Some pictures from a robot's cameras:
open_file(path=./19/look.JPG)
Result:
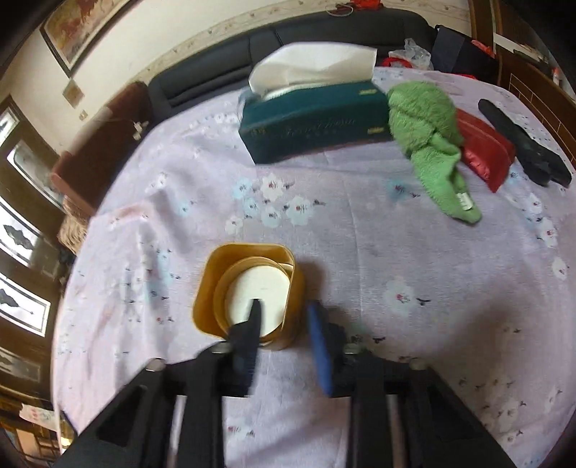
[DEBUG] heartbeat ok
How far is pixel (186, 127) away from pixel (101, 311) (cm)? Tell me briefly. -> roughly 34.2 centimeters
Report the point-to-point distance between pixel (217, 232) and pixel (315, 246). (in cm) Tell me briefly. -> My estimate is 8.9 centimeters.
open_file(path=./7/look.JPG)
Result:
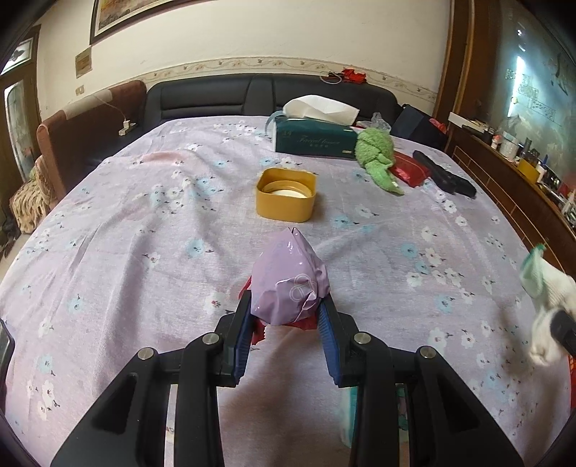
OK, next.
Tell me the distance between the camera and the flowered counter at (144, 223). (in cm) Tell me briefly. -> About 21.2 centimeters.
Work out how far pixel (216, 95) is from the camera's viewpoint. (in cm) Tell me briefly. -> Roughly 116.0 centimeters.
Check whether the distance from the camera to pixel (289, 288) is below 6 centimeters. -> No
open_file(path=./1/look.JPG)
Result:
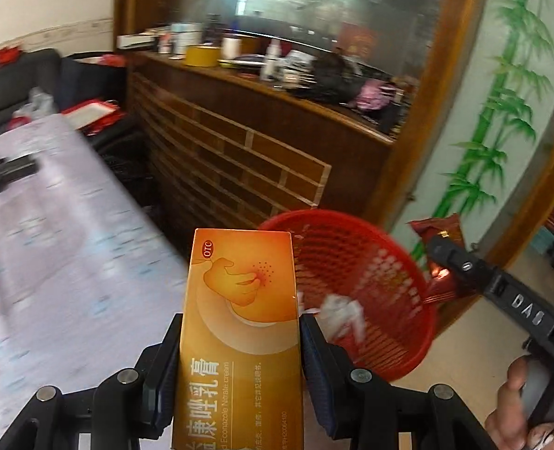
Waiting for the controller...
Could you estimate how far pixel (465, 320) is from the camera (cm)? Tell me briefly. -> Depth: 126.2 centimeters.
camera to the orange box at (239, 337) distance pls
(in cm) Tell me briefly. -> Its depth is about 9.6 centimeters.
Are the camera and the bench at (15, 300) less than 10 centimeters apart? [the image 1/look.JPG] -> No
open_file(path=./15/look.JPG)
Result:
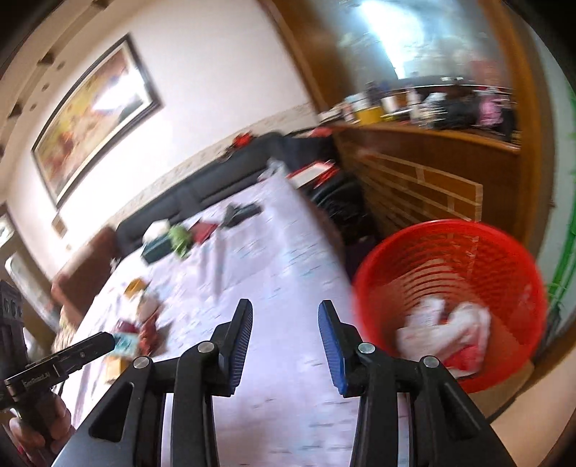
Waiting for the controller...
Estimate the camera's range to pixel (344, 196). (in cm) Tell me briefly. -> Maybe 111.4 centimeters.
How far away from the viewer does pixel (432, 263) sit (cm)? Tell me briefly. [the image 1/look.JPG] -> About 18.5 centimeters from the camera.
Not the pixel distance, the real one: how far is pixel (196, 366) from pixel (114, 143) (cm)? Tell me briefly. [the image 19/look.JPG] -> It's about 161.4 centimeters.
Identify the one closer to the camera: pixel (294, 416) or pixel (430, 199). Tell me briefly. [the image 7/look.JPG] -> Pixel (294, 416), I think.
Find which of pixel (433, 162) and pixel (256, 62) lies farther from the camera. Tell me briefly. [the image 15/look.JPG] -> Farther: pixel (256, 62)
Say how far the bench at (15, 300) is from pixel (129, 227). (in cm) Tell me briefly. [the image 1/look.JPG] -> It's about 16.1 centimeters.
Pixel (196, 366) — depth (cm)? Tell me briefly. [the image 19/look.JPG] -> Close to 6.6 centimeters.
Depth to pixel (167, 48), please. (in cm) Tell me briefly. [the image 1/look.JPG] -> Around 78.2 centimeters.
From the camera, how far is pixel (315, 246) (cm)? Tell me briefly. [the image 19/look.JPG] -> It's 15.8 centimeters away.
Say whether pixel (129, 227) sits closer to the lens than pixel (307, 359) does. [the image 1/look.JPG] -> No
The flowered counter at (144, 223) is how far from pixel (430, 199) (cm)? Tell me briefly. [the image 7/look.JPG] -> About 40.4 centimeters, straight-line.
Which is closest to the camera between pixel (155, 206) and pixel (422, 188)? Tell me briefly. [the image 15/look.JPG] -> Pixel (422, 188).
